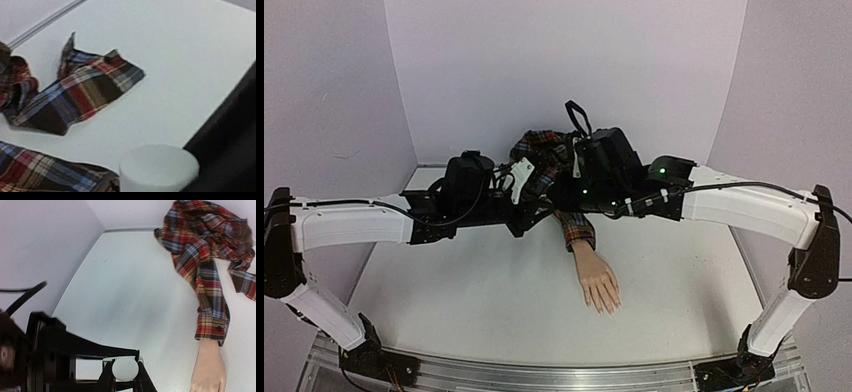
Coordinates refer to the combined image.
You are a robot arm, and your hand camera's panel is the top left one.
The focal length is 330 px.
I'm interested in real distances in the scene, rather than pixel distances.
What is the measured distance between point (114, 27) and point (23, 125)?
0.868ft

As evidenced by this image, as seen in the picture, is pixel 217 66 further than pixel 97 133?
Yes

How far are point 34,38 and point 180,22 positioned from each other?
0.27 metres

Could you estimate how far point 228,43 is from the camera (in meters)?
0.56

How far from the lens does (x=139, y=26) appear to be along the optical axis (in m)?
0.60

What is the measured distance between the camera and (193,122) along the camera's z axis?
436 millimetres

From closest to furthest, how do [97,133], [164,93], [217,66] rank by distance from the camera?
[97,133] < [164,93] < [217,66]

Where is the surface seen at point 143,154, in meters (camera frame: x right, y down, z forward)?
(0.003, 0.012, 0.070)

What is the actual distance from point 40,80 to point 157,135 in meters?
0.21

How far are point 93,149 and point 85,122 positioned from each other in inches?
1.90

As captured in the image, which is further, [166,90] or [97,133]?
[166,90]

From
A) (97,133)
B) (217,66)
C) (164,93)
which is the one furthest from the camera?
(217,66)

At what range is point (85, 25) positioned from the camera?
61.9 centimetres

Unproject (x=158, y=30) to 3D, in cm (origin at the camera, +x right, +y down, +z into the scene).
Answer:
(5.4, -11.7, 59.0)

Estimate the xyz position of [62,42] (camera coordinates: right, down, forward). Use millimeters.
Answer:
(-118, -95, 585)

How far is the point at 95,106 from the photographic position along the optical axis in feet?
1.50

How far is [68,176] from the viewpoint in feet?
1.11

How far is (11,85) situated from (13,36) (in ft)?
0.59

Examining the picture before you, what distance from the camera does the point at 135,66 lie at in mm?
503

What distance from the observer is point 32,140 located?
0.43 meters

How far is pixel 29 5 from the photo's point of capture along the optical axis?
0.62 metres

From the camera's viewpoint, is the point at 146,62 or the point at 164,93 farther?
the point at 146,62

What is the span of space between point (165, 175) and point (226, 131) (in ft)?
0.05
